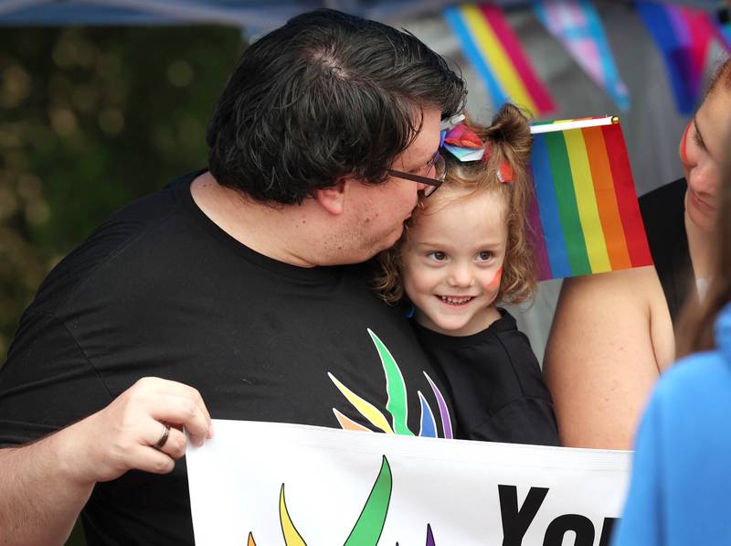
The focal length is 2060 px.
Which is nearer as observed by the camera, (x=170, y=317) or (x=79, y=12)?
(x=170, y=317)

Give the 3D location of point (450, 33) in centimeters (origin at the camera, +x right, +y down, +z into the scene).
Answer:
(37, -104, 893)

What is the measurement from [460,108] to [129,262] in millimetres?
1107

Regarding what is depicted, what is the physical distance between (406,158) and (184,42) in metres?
10.0

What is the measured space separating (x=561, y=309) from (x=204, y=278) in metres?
1.07

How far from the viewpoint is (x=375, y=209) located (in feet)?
15.0

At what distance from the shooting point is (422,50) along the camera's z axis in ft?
15.3

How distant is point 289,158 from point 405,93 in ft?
0.99

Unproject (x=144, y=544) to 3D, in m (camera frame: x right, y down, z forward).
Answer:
(-0.45, 0.55, 4.15)

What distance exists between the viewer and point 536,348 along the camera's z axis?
23.3 feet

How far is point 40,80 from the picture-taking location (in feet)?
44.8

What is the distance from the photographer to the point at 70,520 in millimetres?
3834

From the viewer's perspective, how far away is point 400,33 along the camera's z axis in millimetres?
4695

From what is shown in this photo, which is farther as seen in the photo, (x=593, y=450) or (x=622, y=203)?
(x=622, y=203)

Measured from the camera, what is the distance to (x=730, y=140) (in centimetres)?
210

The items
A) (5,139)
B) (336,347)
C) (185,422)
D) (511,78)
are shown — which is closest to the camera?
(185,422)

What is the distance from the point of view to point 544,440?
15.7 ft

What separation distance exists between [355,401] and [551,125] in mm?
995

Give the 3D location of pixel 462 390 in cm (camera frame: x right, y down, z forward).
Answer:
(24, 28, 497)

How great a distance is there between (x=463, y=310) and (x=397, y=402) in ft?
2.06

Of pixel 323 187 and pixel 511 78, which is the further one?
pixel 511 78

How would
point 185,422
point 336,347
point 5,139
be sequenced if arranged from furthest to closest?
point 5,139 > point 336,347 > point 185,422

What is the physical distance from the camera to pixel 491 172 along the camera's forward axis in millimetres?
4934
